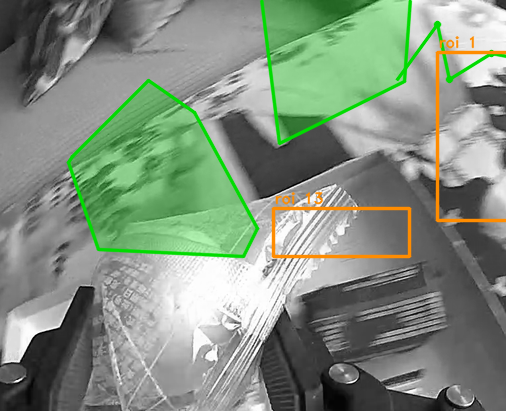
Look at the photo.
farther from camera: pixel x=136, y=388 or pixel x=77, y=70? pixel x=77, y=70
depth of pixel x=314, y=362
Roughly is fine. 9 cm
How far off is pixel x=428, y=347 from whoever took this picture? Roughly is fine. 20 cm
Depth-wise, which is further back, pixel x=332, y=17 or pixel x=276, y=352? pixel x=332, y=17
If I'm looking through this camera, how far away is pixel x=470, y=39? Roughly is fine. 32 cm
